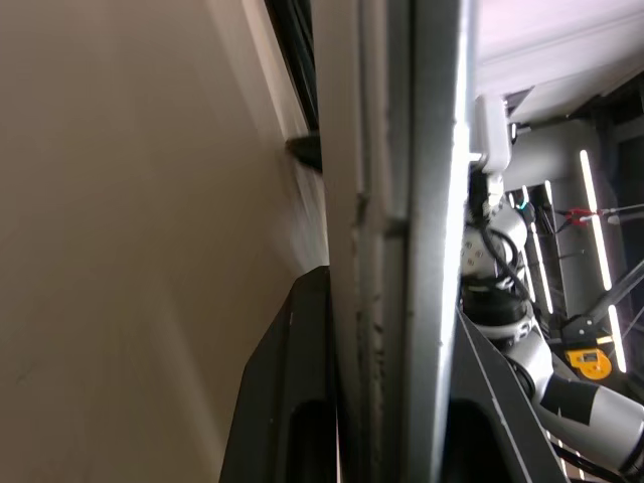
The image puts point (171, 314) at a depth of 10.0 cm.
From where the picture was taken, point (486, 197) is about 28.2 cm away.
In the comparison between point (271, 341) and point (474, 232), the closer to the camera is point (271, 341).
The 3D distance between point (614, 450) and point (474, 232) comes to 24.7 cm.
